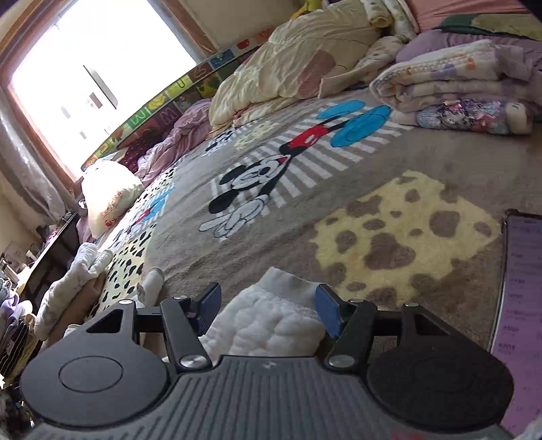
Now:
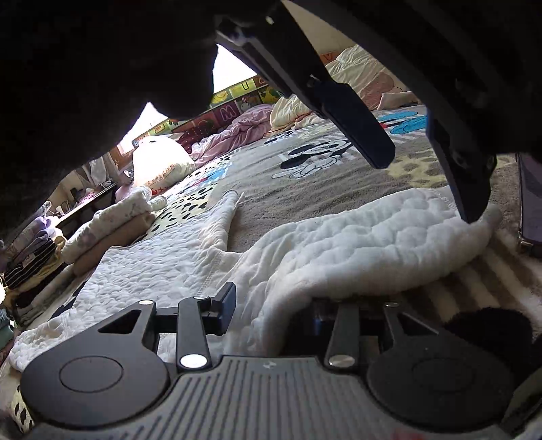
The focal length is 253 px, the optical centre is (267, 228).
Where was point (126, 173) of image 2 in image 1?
[81, 204]
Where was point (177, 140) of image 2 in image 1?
[122, 160]
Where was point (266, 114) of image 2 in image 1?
[205, 113]
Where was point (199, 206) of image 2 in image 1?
[137, 270]
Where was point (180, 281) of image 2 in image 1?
hidden
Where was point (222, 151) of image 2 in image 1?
[167, 162]
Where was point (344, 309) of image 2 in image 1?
on the gripper
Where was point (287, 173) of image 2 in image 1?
[213, 225]
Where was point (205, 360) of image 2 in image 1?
on the gripper
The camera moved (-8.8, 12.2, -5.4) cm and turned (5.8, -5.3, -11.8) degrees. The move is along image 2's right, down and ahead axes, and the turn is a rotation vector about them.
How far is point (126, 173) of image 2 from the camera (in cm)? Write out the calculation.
In image 1: (81, 204)
Lens distortion: too large to triangulate
Depth: about 147.3 cm
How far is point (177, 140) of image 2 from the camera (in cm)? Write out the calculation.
In image 1: (122, 160)
Lens distortion: too large to triangulate
Depth: about 151.3 cm
